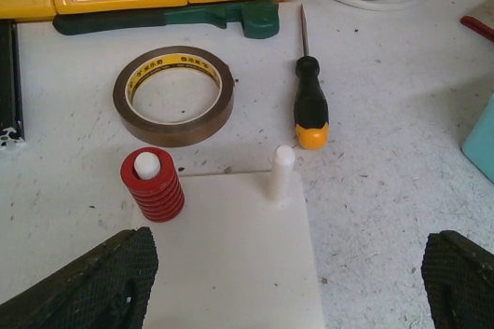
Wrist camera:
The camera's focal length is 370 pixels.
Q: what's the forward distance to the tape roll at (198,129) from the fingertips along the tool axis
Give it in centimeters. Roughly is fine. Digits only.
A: 19
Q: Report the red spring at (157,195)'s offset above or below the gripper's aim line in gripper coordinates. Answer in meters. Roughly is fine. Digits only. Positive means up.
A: -0.06
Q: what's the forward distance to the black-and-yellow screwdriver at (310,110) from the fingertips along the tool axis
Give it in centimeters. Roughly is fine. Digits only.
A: 20
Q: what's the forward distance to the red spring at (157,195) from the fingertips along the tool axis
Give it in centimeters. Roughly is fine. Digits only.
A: 10
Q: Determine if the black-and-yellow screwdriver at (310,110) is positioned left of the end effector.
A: No
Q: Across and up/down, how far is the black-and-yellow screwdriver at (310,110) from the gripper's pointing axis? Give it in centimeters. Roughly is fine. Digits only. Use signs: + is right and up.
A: [1, -5]
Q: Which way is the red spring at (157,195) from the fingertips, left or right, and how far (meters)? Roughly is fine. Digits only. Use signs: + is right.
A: -0.08
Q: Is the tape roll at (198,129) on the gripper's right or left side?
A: left
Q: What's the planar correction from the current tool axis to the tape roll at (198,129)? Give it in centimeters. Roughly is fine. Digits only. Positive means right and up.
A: [-8, -6]
